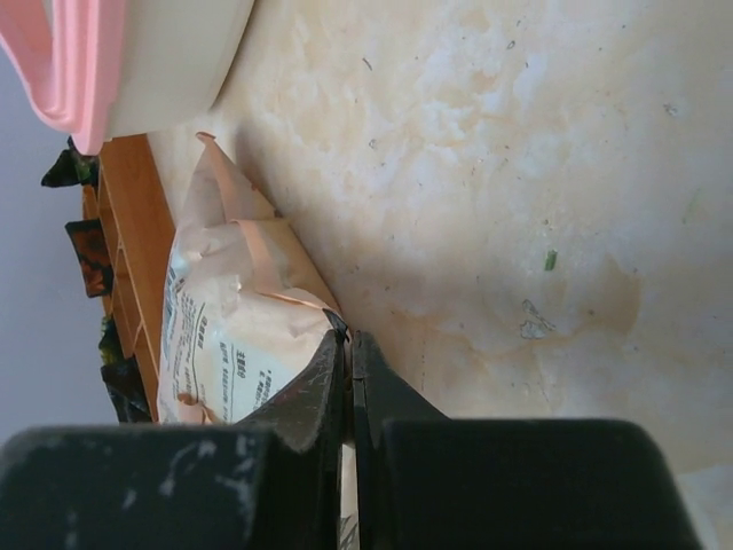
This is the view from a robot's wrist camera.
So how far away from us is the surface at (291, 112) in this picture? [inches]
Around 9.0in
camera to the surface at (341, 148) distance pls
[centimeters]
Around 19.9cm
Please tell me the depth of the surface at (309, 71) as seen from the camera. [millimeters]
Around 209mm
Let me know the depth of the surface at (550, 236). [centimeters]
Around 12.7cm
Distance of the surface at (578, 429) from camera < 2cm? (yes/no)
No
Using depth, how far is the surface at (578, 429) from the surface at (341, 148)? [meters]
Around 0.180m
